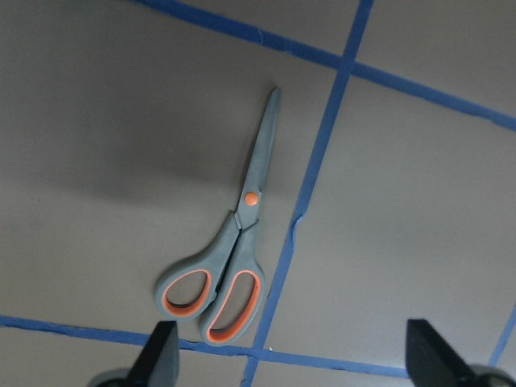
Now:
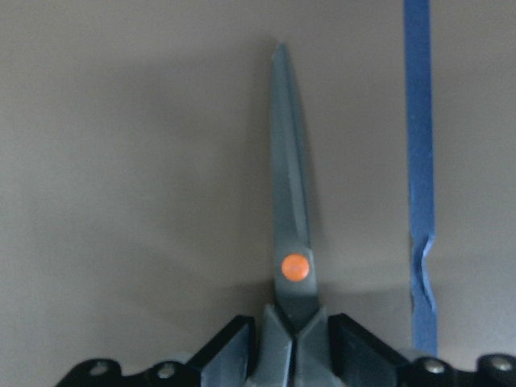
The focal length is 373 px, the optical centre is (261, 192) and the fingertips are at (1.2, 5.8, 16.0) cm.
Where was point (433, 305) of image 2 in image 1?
[293, 247]
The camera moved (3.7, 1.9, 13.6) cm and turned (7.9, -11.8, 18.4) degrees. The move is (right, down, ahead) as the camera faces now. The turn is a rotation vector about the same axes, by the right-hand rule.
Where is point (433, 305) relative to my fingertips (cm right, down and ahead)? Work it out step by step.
Same point in image 1: (293, 247)
Lens distortion: small
Corrected for the turn = (293, 247) rotated by (-7.9, 11.8, -18.4) degrees = (400, 277)
Shift in x = 400 - 433 = -33 px
Pixels from centre = 400 - 261 = 139 px
Depth = (focal length · move right - pixels from centre · move ahead) / shift = (373 · 3.7 - 139 · 13.6) / (-33) = (1380.1 - 1890.4) / (-33) = -510.3 / (-33) = 15.5 cm
Right of the camera = (x - centre x) · depth / focal length = (433 - 261) · 15.5 / 373 = 7.1 cm
Down from the camera = (y - centre y) · depth / focal length = (305 - 192) · 15.5 / 373 = 4.7 cm
Offset = (right, down, depth) - fingertips = (7.1, 4.7, 15.5) - (1.2, 5.8, 16.0) = (5.9, -1.1, -0.5) cm
Would the fingertips close on that exact spot? no
